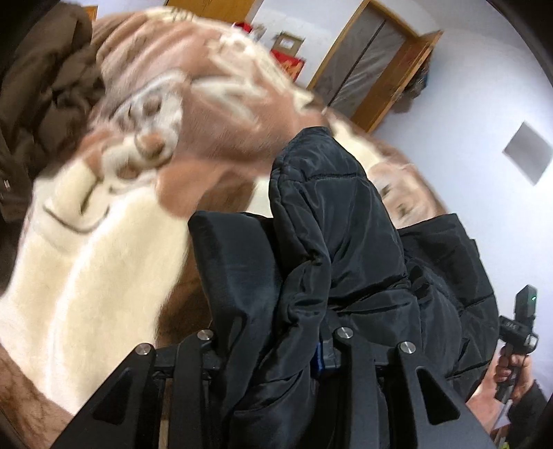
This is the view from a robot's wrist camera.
**Which has more distance from the camera: the spot at pixel x=161, y=362 or the spot at pixel x=200, y=154?**
the spot at pixel x=200, y=154

**Work out how far the spot at pixel x=259, y=121 is from the camera's viewpoint.**
32.9 cm

**Depth of the spot at pixel x=366, y=159 from the viewer?**
44.4 cm

**Is it the case that the spot at pixel x=421, y=175 is closer to the camera than the spot at pixel x=242, y=194? Yes or no?**
no

